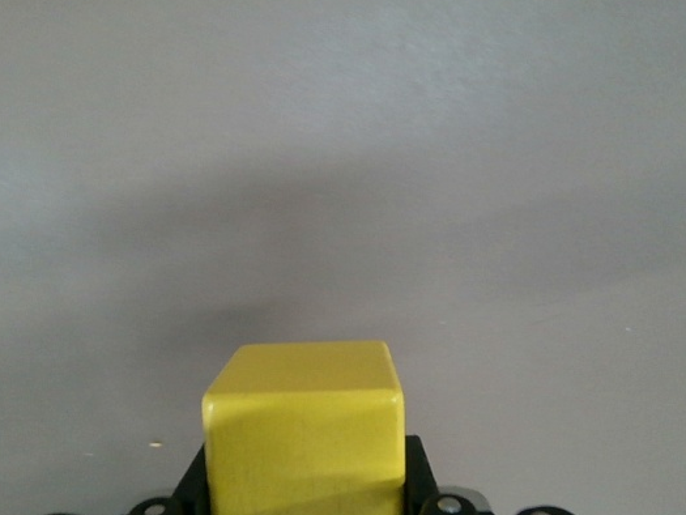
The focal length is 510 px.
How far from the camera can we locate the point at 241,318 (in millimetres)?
308

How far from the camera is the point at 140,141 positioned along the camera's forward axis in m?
0.282

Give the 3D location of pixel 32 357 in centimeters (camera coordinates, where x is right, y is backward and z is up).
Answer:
(-19.4, -31.2, -6.2)

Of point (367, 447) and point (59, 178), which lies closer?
point (367, 447)

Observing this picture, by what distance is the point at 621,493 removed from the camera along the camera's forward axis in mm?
341

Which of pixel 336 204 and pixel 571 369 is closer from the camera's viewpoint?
pixel 336 204

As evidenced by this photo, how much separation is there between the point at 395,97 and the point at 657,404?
26.0 centimetres

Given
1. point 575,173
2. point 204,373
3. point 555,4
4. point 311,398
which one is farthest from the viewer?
point 204,373

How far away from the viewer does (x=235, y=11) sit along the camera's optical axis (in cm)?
26.7

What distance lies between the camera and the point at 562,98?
0.278 m

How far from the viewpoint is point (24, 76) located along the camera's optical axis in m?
0.273

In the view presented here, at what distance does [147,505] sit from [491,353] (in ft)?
0.799

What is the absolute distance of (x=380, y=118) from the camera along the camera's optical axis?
0.920ft

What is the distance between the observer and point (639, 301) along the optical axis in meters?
0.307

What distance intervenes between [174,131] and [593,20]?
0.764 feet

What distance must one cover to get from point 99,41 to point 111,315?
15.4cm

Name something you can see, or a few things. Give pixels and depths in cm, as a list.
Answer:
- block (305, 469): 12.0 cm

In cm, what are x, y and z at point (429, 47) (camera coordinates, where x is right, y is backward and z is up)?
(4.6, -27.2, 11.2)
